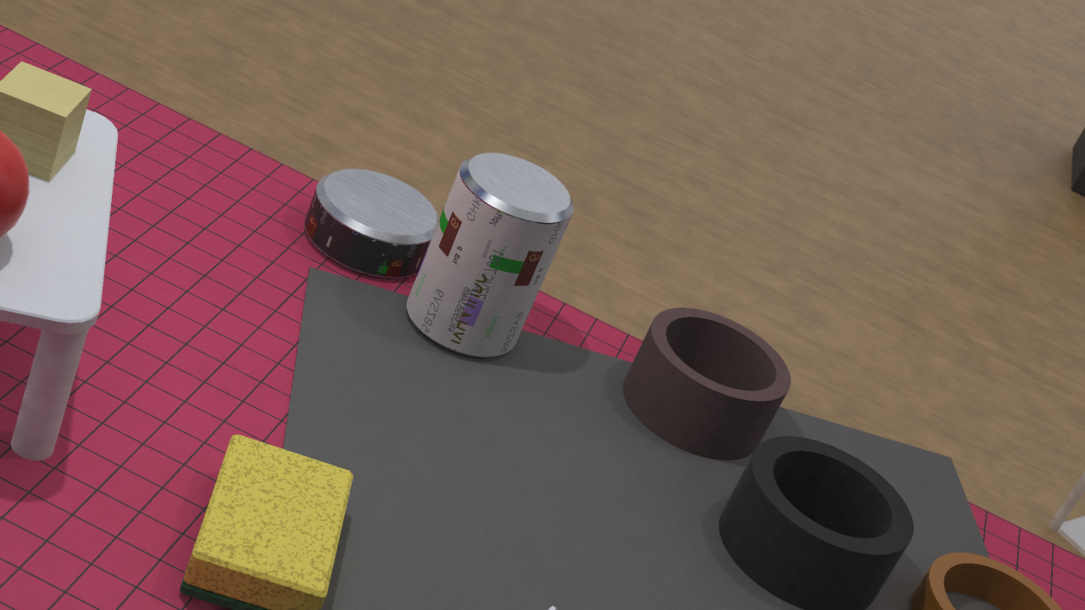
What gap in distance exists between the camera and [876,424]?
256.8cm

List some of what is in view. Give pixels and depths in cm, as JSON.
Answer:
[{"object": "sponge", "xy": [269, 530], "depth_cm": 85.6}, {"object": "can", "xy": [489, 255], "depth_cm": 105.8}]

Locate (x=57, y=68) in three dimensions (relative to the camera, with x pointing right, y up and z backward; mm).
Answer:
(-333, 163, -1217)

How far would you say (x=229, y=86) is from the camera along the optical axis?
106.31 inches

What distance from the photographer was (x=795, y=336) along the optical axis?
106.35 inches

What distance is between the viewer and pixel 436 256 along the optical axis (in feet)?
3.54

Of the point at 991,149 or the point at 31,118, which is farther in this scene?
the point at 991,149

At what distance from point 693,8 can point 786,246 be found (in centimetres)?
98.9

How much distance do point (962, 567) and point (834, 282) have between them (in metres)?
1.87

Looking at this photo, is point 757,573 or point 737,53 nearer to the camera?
point 757,573

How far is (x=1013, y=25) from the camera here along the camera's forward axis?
15.055 feet

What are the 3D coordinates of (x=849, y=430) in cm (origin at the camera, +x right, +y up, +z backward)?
(20.8, -8.5, -119.9)

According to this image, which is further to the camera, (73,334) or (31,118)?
(31,118)

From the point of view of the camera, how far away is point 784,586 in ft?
3.30

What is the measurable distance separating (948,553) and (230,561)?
460 millimetres

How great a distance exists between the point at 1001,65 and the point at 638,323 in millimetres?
2047

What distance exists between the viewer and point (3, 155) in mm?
820

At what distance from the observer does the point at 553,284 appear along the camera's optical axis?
256.0 centimetres
